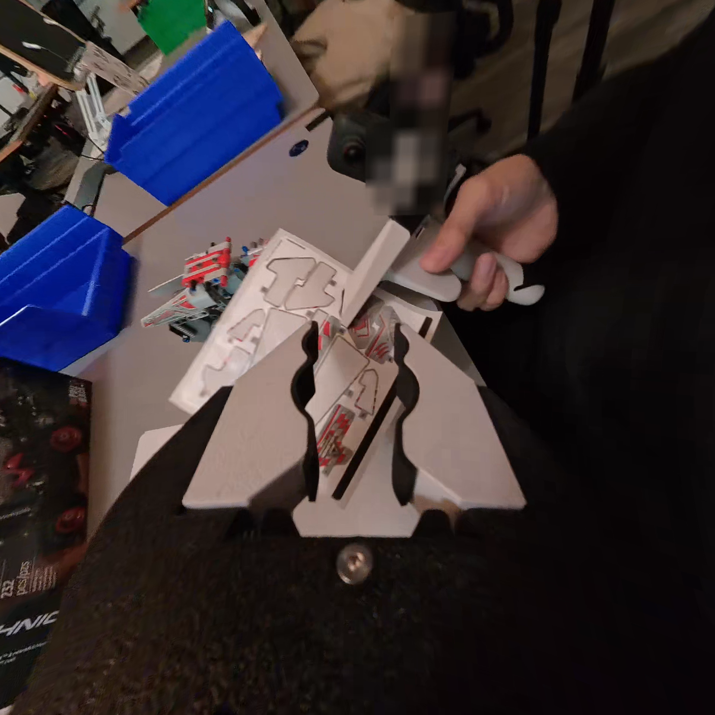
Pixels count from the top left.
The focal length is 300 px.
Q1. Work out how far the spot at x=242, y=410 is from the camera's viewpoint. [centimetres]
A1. Roughly 8.6 cm from the viewpoint.

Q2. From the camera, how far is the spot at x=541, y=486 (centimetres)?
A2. 6.6 cm from the camera.

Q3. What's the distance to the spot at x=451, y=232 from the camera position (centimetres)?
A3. About 17.4 cm.

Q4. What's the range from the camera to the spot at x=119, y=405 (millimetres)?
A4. Depth: 384 mm.

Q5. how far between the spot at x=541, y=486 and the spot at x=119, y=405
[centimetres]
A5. It comes to 47.0 cm.

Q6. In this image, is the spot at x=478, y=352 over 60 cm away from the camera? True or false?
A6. False.

